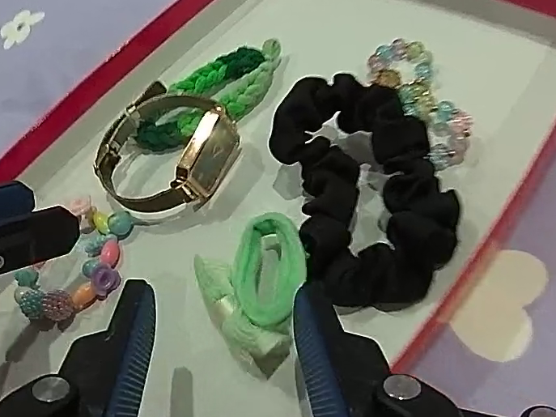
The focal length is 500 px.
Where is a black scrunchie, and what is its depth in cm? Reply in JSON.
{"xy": [385, 273], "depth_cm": 14.5}
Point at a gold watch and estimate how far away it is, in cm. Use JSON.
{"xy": [210, 152], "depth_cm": 20.2}
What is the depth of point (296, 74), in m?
0.23
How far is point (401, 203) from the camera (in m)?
0.15
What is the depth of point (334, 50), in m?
0.23
